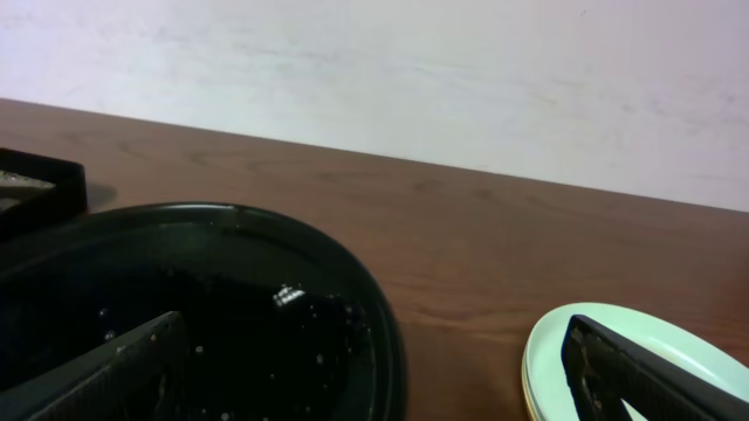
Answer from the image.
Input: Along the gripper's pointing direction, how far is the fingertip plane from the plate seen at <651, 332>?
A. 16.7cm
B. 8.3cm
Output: A.
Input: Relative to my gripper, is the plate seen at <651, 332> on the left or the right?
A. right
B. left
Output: A.
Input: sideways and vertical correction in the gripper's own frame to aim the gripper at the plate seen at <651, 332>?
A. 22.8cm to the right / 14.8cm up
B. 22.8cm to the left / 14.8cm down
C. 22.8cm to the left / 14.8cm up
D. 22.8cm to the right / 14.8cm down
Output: D.
